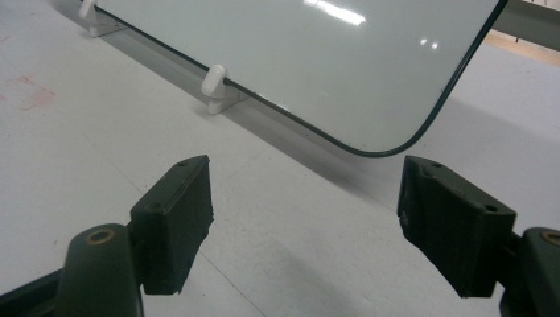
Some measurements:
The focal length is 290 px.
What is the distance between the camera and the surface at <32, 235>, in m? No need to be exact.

0.15 m

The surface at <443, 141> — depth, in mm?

222 mm

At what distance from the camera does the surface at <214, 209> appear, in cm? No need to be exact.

16 cm

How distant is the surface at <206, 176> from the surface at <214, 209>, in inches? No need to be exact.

3 in

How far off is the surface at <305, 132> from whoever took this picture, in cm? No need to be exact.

21 cm

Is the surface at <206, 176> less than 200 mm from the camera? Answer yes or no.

yes

